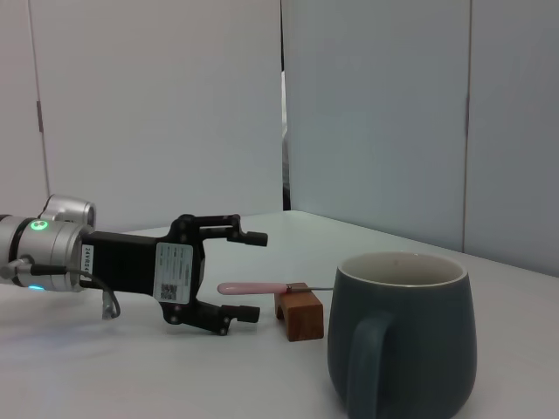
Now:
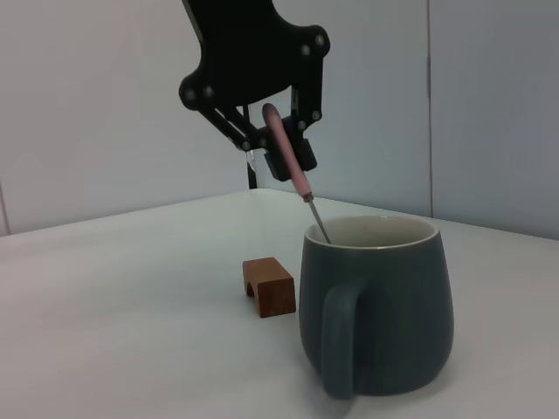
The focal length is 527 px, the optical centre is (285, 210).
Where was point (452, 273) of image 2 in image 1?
[479, 311]
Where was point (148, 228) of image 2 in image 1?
hidden
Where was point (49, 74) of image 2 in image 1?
[103, 92]
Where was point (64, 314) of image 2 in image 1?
[105, 323]
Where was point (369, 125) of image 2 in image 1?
[405, 157]
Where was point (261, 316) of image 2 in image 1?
[290, 340]
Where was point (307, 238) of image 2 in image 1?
[339, 271]
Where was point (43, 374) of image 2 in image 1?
[85, 380]
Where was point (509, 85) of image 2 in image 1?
[547, 128]
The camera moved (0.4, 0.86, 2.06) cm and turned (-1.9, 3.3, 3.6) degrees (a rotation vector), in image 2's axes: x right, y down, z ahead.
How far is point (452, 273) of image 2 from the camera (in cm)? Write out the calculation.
Match in image 1: (479, 311)
Lens distortion: small
Without the rotation = (479, 311) rotated by (1.9, -3.3, -3.6) degrees = (450, 280)
Disparity in y = 280 - 273 = 7 px, too small to triangulate
Estimated depth ≈ 48.3 cm
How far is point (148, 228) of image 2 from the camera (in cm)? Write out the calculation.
Match in image 1: hidden, so can't triangulate
Estimated depth ≈ 76.4 cm
